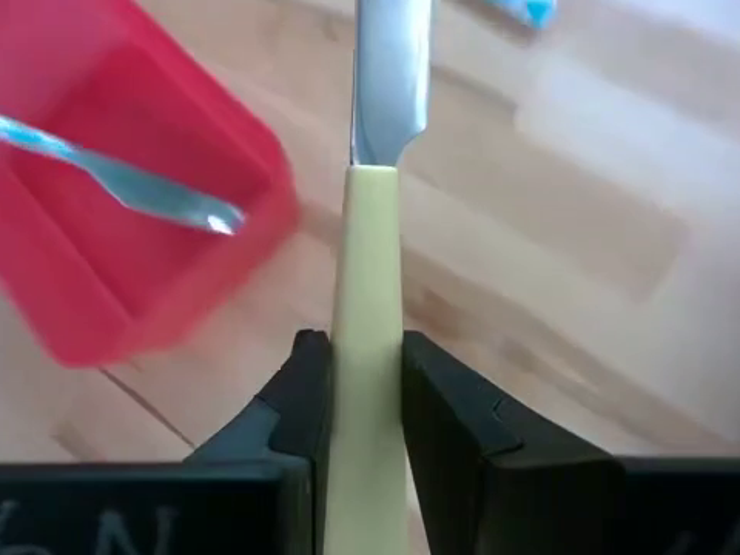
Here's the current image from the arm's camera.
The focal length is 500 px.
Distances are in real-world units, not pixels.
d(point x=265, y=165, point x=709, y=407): 0.23 metres
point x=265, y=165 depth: 0.26 metres
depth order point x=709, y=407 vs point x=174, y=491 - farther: Point x=709, y=407
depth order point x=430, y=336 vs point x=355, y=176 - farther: Point x=430, y=336
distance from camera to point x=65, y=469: 0.03 metres
